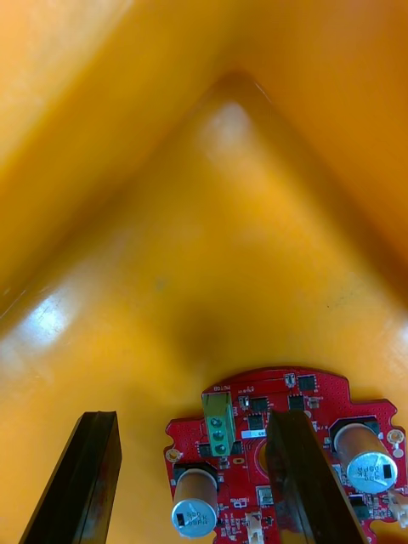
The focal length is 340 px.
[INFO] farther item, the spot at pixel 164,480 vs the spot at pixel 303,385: the spot at pixel 164,480
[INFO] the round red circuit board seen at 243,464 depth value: 13.1 cm
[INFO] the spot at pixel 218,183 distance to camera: 10.7 cm
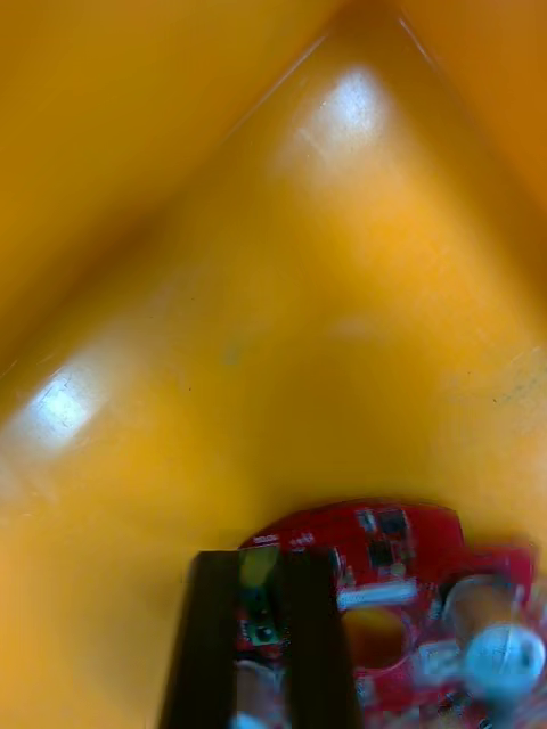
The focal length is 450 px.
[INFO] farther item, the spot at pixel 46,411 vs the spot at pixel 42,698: the spot at pixel 42,698
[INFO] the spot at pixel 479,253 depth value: 8.8 cm
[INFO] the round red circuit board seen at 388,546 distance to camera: 10.1 cm
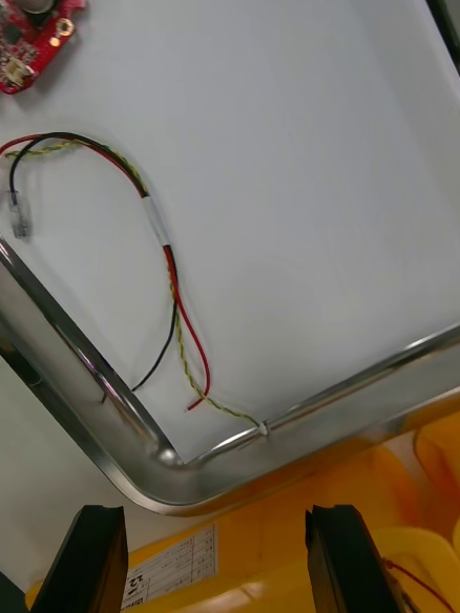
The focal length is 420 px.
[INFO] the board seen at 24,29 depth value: 16.8 cm
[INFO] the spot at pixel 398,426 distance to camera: 19.9 cm
